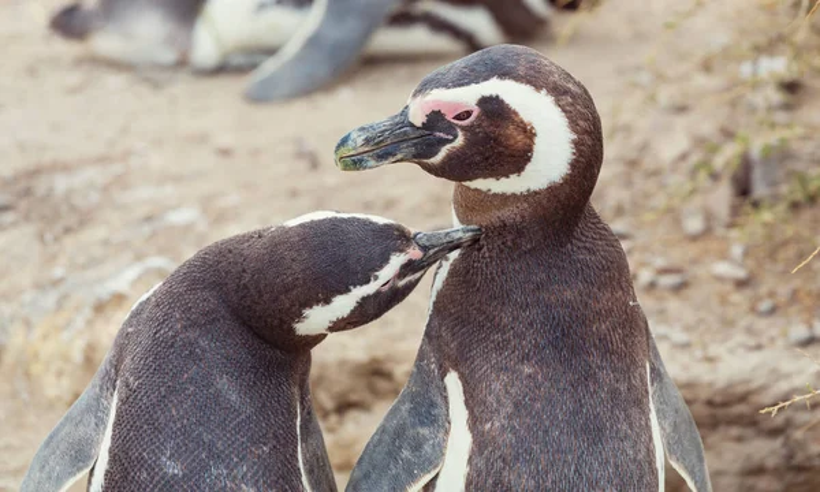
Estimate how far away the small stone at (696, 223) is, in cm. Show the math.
Endpoints: (694, 207), (694, 236)
True size ≈ 10.9 cm
Apparent size = 236 - 207 = 29 px
Focal length ≈ 1160 px
Distance = focal length × true size / apparent size = 1160 × 10.9 / 29 = 436.0 cm
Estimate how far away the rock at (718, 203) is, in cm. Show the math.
Endpoints: (722, 179), (722, 228)
True size ≈ 18.1 cm
Apparent size = 228 - 179 = 49 px
Distance = focal length × true size / apparent size = 1160 × 18.1 / 49 = 428.5 cm
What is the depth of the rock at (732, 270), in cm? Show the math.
Endpoints: (710, 266), (749, 277)
True size ≈ 13.9 cm
Apparent size = √((749 - 710)² + (277 - 266)²) = 41 px
Distance = focal length × true size / apparent size = 1160 × 13.9 / 41 = 393.3 cm
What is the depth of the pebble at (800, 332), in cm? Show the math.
Endpoints: (787, 335), (817, 335)
True size ≈ 9.5 cm
Apparent size = 817 - 787 = 30 px
Distance = focal length × true size / apparent size = 1160 × 9.5 / 30 = 367.3 cm
